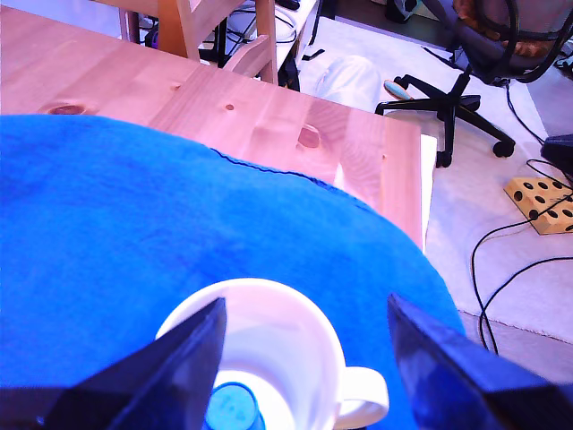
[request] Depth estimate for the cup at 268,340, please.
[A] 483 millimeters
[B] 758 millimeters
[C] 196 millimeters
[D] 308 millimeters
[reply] [C]
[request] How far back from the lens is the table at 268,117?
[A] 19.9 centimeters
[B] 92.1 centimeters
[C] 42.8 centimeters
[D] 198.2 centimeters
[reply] [C]
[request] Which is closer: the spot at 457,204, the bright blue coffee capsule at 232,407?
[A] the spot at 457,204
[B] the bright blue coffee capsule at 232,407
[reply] [B]
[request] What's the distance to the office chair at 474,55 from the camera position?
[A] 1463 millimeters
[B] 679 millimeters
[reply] [A]
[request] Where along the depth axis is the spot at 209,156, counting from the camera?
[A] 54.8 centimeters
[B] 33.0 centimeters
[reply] [B]
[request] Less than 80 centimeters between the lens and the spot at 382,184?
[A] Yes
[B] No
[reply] [A]
